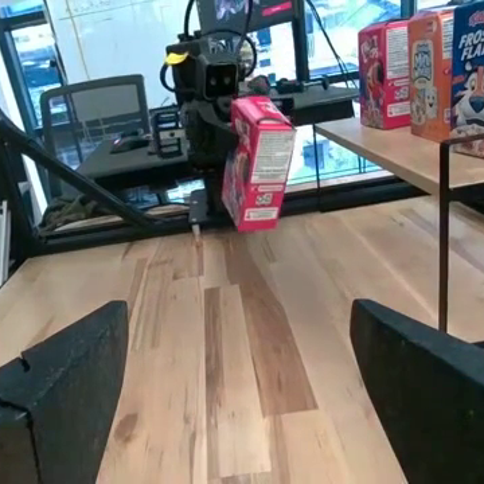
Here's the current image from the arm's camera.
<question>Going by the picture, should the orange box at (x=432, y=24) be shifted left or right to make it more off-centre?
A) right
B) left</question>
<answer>A</answer>
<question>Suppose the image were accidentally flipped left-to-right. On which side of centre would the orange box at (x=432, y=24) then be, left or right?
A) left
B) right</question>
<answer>A</answer>
